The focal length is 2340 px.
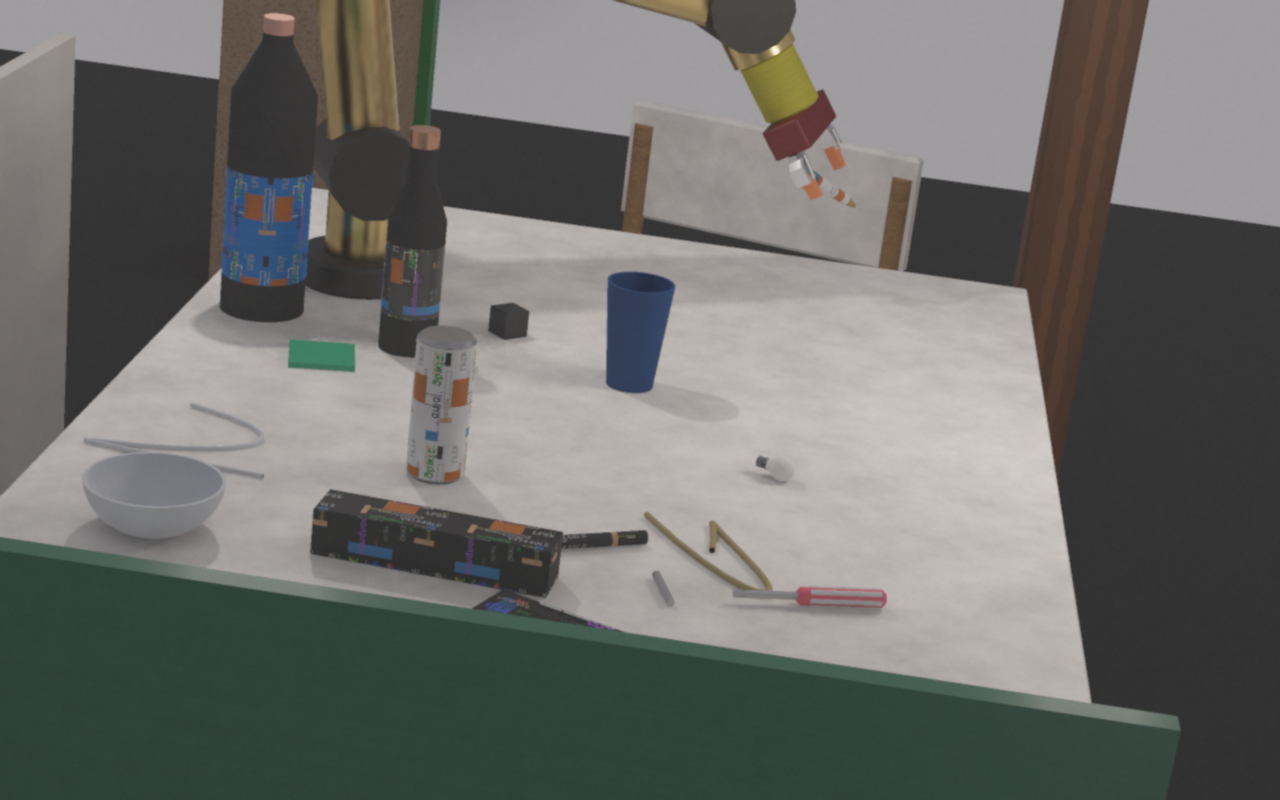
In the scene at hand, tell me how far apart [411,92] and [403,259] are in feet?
8.633

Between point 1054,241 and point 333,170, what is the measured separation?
1224 millimetres

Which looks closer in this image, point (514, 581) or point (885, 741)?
point (885, 741)

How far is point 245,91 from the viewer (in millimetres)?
2347

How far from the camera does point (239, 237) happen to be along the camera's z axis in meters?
2.394

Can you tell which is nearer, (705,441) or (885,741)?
(885,741)

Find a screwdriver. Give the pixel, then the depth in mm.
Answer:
(824, 596), 1920 mm

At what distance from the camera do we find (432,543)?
1886mm

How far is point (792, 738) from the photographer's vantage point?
5.001 ft

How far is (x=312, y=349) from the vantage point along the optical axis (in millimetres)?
2345

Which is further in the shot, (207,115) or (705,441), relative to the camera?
(207,115)

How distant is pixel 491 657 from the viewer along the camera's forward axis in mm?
1528

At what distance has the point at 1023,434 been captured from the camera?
236.8 centimetres

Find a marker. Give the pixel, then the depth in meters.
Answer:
(605, 539), 1.984 meters

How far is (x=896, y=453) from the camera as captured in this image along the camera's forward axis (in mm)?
2277

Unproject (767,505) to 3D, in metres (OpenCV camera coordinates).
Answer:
(0.116, 0.096, 2.118)

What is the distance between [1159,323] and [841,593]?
3726mm

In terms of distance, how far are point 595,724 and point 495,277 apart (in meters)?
1.176

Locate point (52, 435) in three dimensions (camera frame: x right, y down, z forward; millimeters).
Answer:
(-760, 46, 3022)
